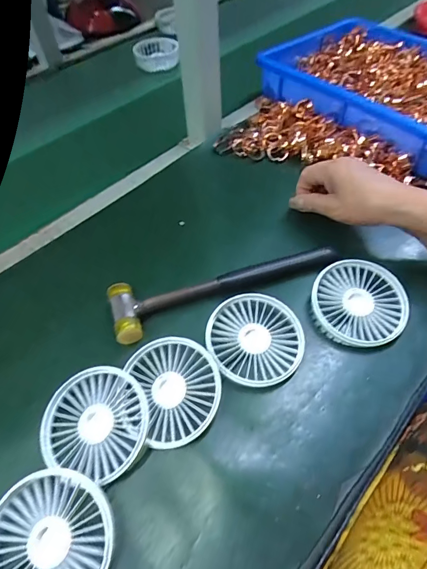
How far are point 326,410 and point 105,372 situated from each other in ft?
0.625

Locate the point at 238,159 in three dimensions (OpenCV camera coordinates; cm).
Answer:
(3.4, -17.1, 49.5)

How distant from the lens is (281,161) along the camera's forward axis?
1.613 ft

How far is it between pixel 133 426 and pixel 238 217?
0.289m

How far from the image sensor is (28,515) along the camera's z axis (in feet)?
0.841

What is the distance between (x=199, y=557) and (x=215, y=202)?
375 mm

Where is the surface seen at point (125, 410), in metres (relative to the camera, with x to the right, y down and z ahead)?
(-0.072, 0.104, 0.299)

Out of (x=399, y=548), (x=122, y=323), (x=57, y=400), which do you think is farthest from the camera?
(x=122, y=323)

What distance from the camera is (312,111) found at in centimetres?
52.0

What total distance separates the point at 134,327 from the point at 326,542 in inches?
8.77

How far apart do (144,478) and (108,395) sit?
0.237ft

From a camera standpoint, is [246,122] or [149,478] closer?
[149,478]

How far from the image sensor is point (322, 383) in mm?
317

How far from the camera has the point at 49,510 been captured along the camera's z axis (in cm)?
25.7

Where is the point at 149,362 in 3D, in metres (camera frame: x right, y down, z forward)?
(-0.057, 0.070, 0.326)

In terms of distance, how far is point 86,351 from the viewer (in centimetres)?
34.7

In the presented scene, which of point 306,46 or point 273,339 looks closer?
point 273,339

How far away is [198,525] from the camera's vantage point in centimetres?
25.9

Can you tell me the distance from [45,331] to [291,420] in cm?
24.3

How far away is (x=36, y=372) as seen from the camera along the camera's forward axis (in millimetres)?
333

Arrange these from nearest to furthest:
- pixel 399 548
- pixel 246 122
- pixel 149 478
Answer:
pixel 399 548 → pixel 149 478 → pixel 246 122

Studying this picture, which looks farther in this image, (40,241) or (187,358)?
(40,241)

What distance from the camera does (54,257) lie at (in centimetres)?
40.7
